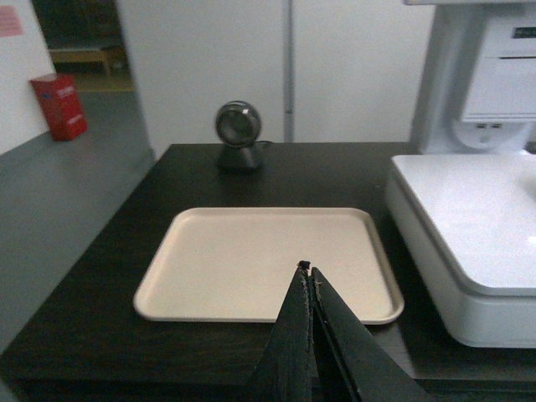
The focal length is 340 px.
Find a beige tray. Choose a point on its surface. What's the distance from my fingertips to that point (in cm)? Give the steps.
Where the fingertips would meet: at (305, 284), depth ≈ 10.0 cm
Beige tray: at (224, 263), depth ≈ 44.8 cm
Ahead = object depth − fingertip depth = 44.8 − 10.0 = 34.8 cm
Right of the fingertips ≈ -7.9 cm
Down from the fingertips ≈ 5.1 cm
Straight-line distance = √(ahead² + right² + down²) = √(34.8² + (-7.9)² + 5.1²) = 36.0 cm
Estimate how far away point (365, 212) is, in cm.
54.4
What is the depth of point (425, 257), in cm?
37.9
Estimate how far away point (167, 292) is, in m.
0.403
